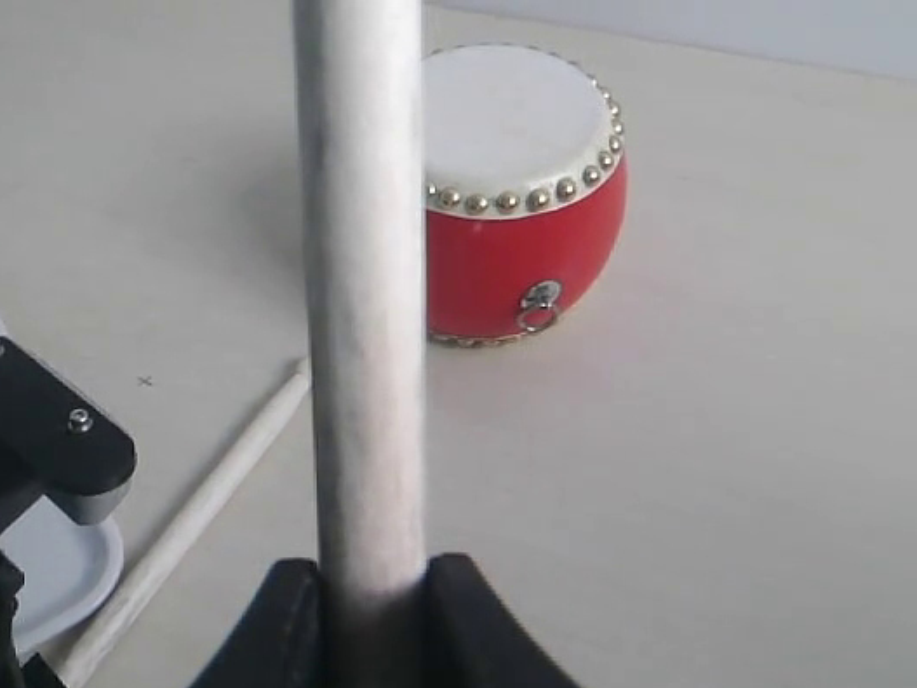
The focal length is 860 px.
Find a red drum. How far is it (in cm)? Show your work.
Pixel: (524, 131)
Edges: (524, 47), (528, 332)
Size in the image = sqrt((528 - 524)^2 + (332 - 47)^2) = 285 px
Physical size: about 14.0 cm
Distance from the camera = focal length * physical size / size in the image = 860 * 14.0 / 285 = 42.2 cm
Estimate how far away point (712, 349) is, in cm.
44.0
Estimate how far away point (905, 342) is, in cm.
43.7
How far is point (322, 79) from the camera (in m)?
0.088
